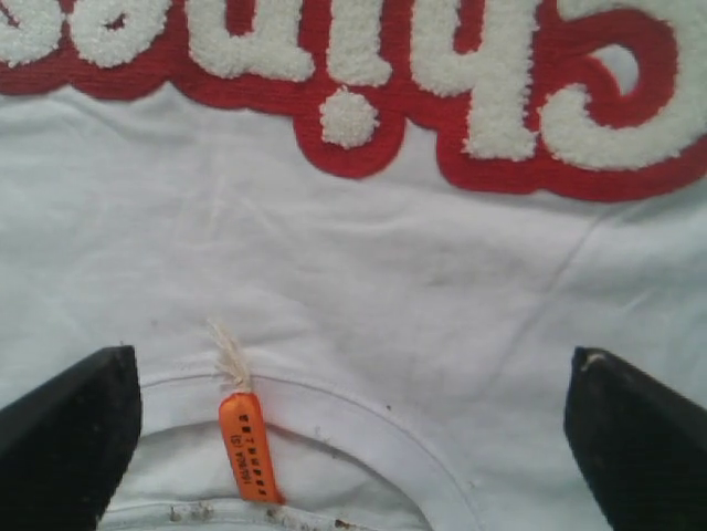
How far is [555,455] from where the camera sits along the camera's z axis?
19.9 centimetres

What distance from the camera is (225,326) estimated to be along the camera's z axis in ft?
0.66

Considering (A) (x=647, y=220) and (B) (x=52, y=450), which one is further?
(A) (x=647, y=220)

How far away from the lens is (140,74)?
0.620 ft

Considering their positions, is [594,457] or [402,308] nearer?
[594,457]

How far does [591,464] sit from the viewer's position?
109 millimetres

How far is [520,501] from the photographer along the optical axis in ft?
0.66

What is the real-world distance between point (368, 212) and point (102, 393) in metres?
0.11

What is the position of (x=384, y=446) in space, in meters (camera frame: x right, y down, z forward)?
(0.012, 0.076, 0.202)

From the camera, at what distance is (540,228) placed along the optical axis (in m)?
0.19

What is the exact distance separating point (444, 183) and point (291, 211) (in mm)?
55

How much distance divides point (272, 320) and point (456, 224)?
0.07 m

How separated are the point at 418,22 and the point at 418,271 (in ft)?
0.28

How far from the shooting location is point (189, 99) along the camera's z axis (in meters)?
0.19

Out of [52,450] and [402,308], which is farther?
[402,308]

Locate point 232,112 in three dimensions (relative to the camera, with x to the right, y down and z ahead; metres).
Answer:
(-0.041, -0.045, 0.189)

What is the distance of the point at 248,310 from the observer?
0.656 ft

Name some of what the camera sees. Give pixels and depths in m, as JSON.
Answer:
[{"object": "orange tag", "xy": [249, 448], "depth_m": 0.192}]
